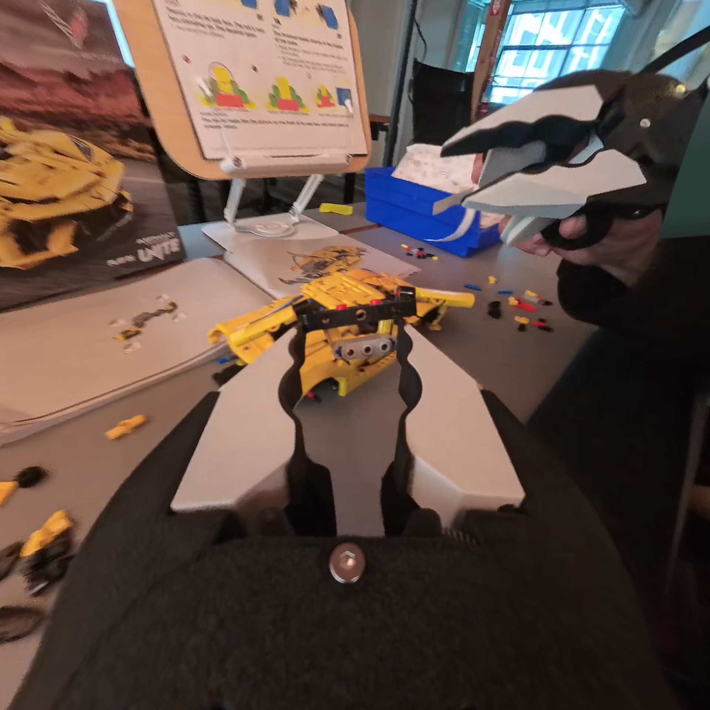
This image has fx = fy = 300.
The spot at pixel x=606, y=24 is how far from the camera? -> About 185.1 inches
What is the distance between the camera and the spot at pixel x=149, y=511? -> About 2.4 inches
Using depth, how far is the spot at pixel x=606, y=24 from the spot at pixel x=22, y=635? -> About 321.0 inches
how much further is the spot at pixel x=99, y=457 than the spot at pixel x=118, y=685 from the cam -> About 7.0 inches
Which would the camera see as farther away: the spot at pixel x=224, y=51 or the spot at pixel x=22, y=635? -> The spot at pixel x=224, y=51
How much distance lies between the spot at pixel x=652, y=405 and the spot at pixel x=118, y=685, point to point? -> About 14.8 inches
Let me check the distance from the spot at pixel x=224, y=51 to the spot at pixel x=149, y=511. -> About 21.0 inches
